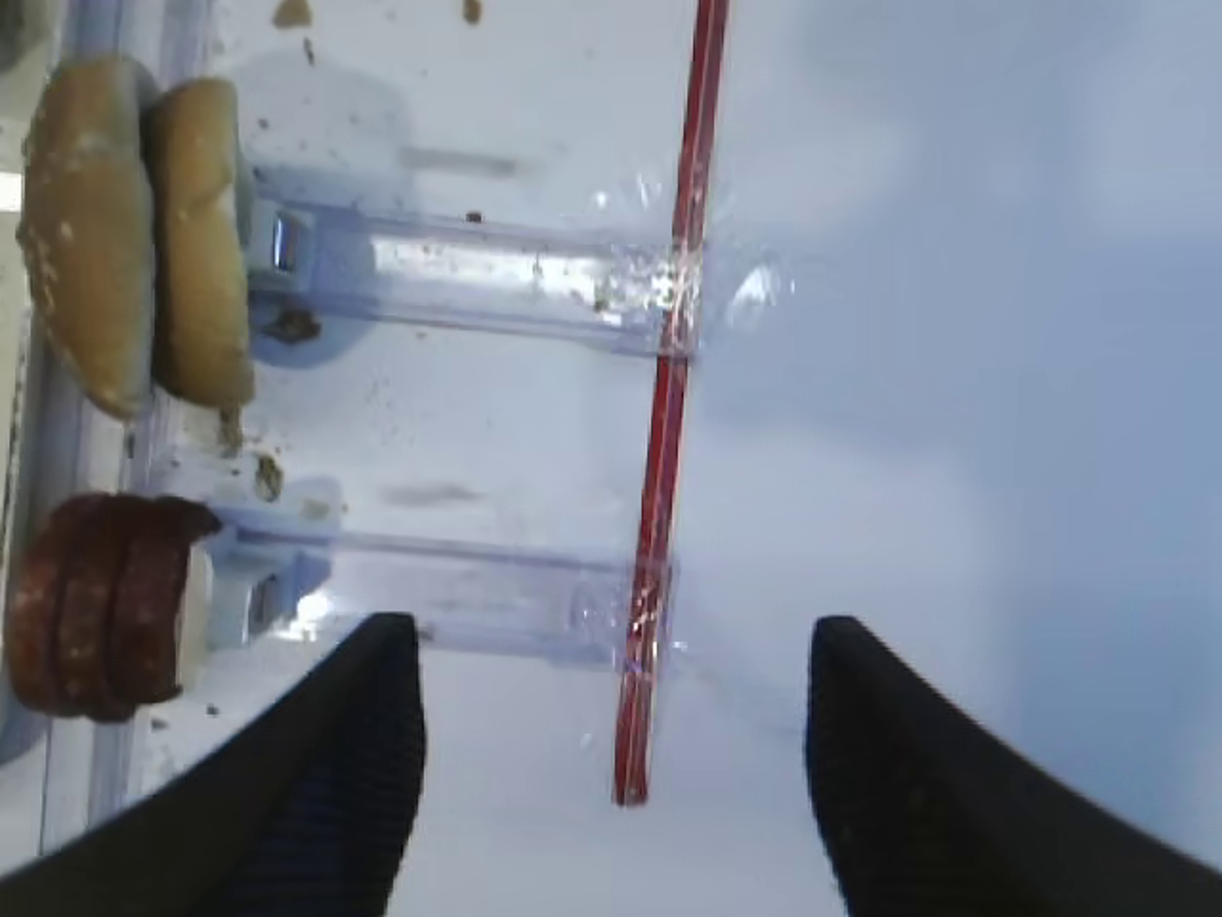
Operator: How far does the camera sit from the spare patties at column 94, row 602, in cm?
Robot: Maybe 24.2cm.
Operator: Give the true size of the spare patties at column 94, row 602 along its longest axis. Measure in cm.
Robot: Estimated 6.0cm.
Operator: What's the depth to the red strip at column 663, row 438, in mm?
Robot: The depth is 311mm.
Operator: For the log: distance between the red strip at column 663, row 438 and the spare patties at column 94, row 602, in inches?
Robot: Around 6.7in.
